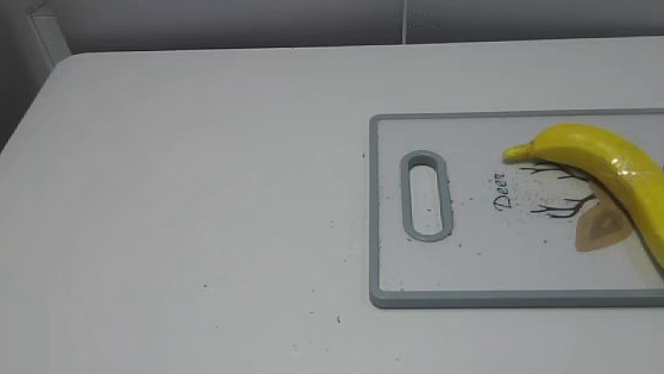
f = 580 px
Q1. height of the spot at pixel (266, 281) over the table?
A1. 0.0 centimetres.

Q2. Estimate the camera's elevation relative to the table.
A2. 34.3 centimetres.

